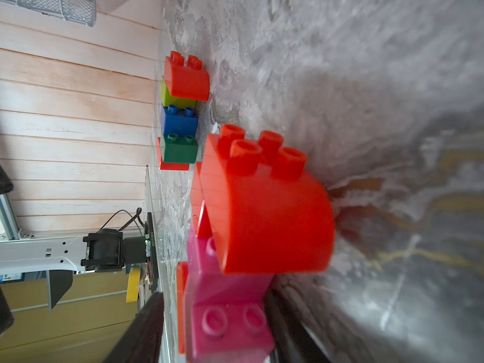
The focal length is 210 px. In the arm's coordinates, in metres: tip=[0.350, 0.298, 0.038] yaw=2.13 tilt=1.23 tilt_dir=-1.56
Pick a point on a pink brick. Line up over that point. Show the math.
Pink brick: at (227, 319)
Going straight down, the gripper lands at: (262, 293)
Error right in the picture ≈ 0.022 m, ignoring height (the point only appears left of the landing spot because of the viewpoint)
Error up in the picture ≈ 0.004 m
Picture right, in the arm's axes = (cos(yaw), sin(yaw)) = (cos(2.13), sin(2.13)) = (-0.531, 0.848)
Picture up, in the arm's axes = (-sin(yaw), cos(yaw)) = (-0.848, -0.531)
Move = error right × picture right + error up × picture up = 0.022 × (-0.531, 0.848) + 0.004 × (-0.848, -0.531) = (-0.015, 0.017) m
Goal = tip + move = (0.350, 0.298) + (-0.015, 0.017) = (0.335, 0.315) m
Length of the move = √((-0.015)² + 0.017²) = 0.023 m
Already lined up (within 0.02 m)? 0.023 ≥ 0.02, so no
